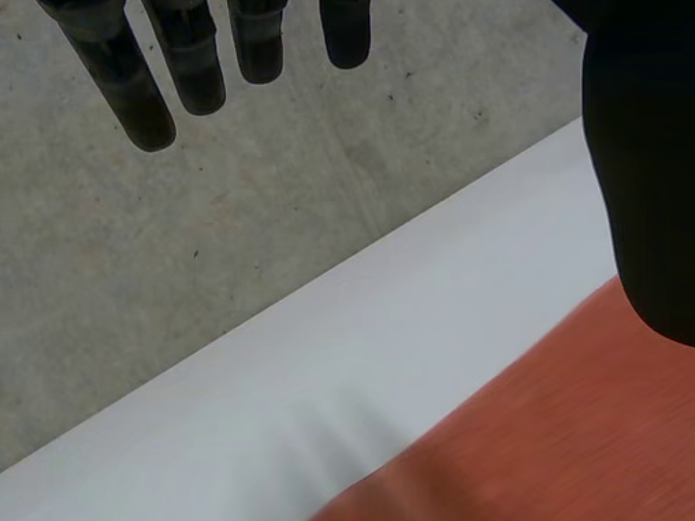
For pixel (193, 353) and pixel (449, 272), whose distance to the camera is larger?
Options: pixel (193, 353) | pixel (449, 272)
pixel (193, 353)

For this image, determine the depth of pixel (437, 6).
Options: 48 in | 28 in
28 in

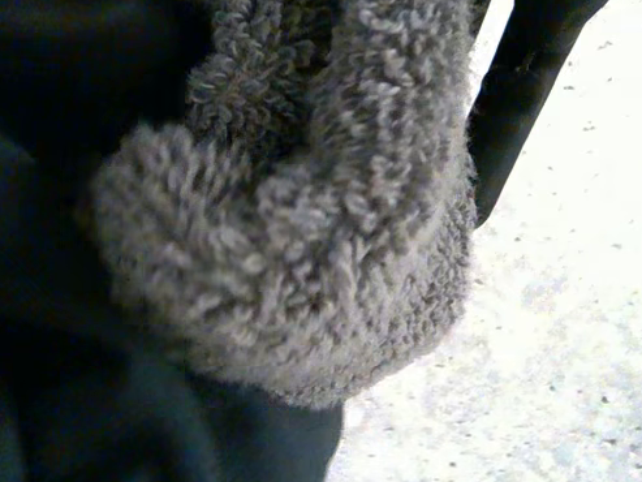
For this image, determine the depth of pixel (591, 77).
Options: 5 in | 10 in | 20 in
20 in

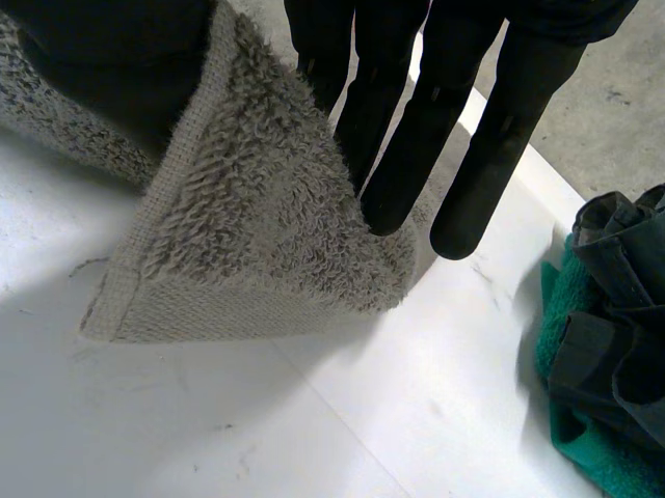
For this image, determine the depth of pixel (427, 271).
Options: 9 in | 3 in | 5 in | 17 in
9 in

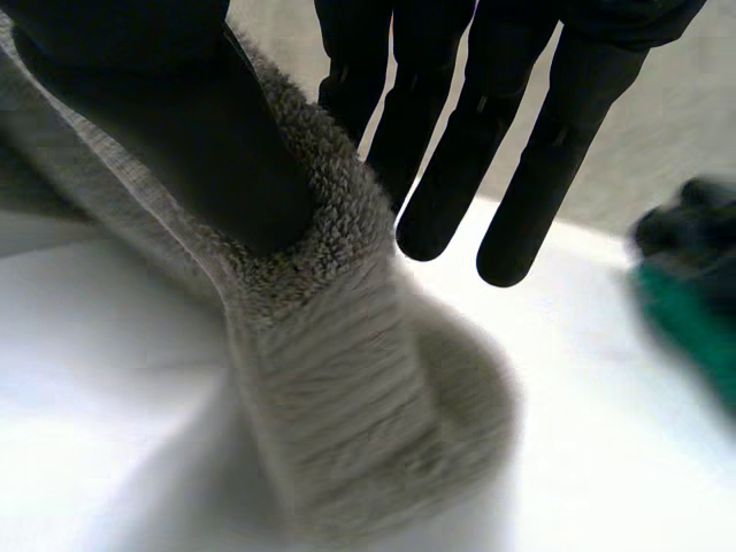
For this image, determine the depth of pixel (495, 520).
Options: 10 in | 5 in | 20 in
5 in

